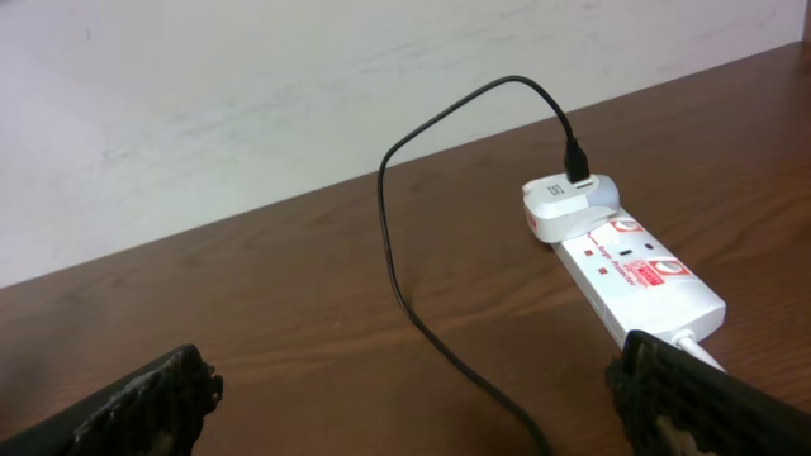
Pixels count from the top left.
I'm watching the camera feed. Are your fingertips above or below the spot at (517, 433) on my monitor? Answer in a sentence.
In the 2D image, the fingertips are above the spot at (517, 433).
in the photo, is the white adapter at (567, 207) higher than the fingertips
Yes.
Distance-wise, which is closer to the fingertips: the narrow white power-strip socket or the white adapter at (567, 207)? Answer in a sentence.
If you compare the narrow white power-strip socket and the white adapter at (567, 207), the one nearest the gripper jaws is the narrow white power-strip socket.
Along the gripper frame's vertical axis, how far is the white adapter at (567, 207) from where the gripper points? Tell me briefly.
Move the gripper 0.047 m down.
